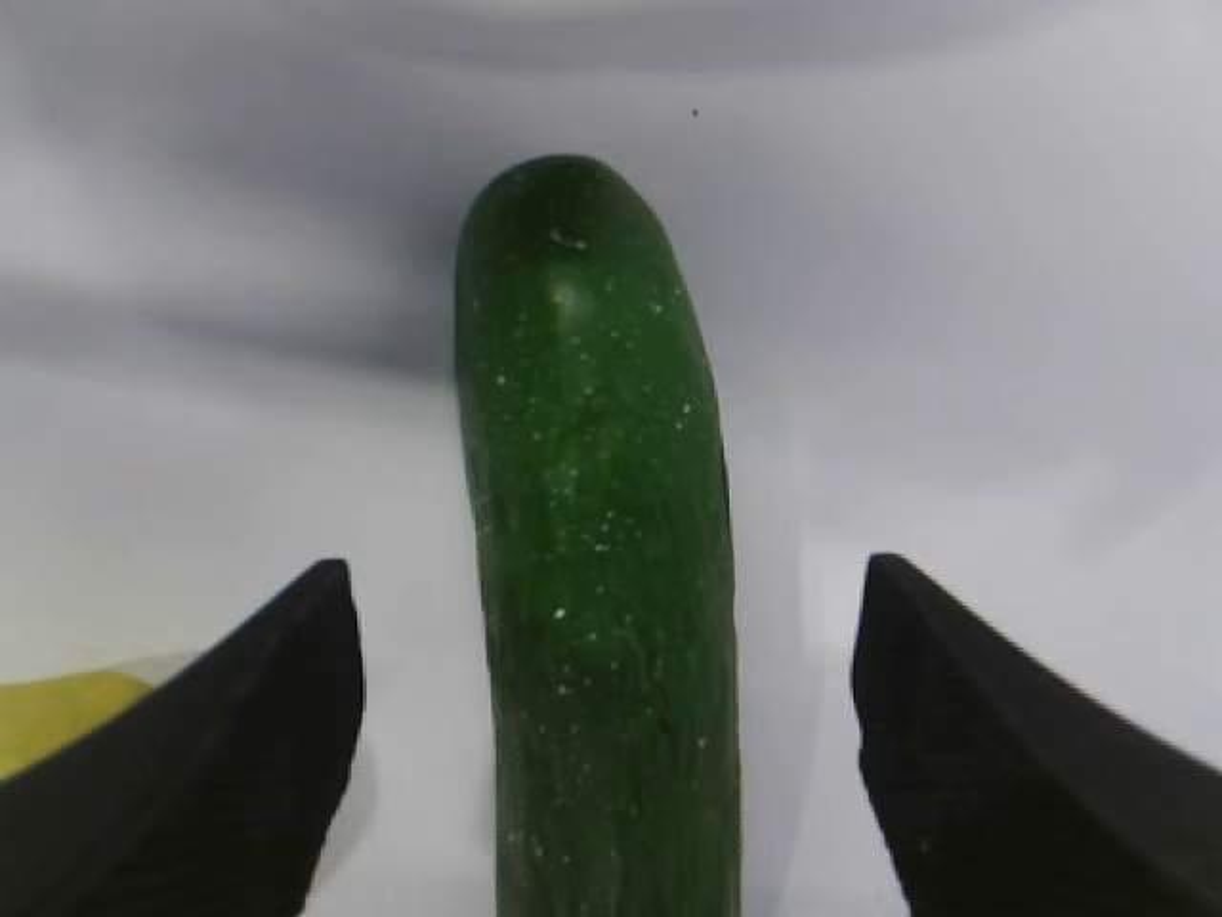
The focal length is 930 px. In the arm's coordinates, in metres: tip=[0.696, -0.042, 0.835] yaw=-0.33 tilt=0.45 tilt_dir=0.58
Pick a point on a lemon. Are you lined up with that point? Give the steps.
Lemon: at (52, 711)
Spot straight below the gripper: (586, 602)
Gap right in the picture ≈ -0.069 m
Gap up in the picture ≈ -0.013 m
Picture right, in the arm's axes = (cos(yaw), sin(yaw)) = (cos(-0.33), sin(-0.33)) = (0.946, -0.324)
Picture up, in the arm's axes = (-sin(yaw), cos(yaw)) = (0.324, 0.946)
Move = gap right × picture right + gap up × picture up = -0.069 × (0.946, -0.324) + (-0.013) × (0.324, 0.946) = (-0.069, 0.010) m
Goal = tip + move = (0.696, -0.042) + (-0.069, 0.010) = (0.627, -0.032) m
Length of the move = √((-0.069)² + 0.010²) = 0.070 m
Lined up (within 0.02 m)? 0.070 ≥ 0.02, so no
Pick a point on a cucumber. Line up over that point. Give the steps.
Cucumber: at (587, 400)
Spot straight below the gripper: (586, 602)
Gap right in the picture ≈ 0.002 m
Gap up in the picture ≈ 0.027 m
Picture right, in the arm's axes = (cos(yaw), sin(yaw)) = (cos(-0.33), sin(-0.33)) = (0.946, -0.324)
Picture up, in the arm's axes = (-sin(yaw), cos(yaw)) = (0.324, 0.946)
Move = gap right × picture right + gap up × picture up = 0.002 × (0.946, -0.324) + 0.027 × (0.324, 0.946) = (0.011, 0.025) m
Goal = tip + move = (0.696, -0.042) + (0.011, 0.025) = (0.707, -0.017) m
Length of the move = √(0.011² + 0.025²) = 0.027 m
Lined up already (within 0.02 m)? 0.027 ≥ 0.02, so no
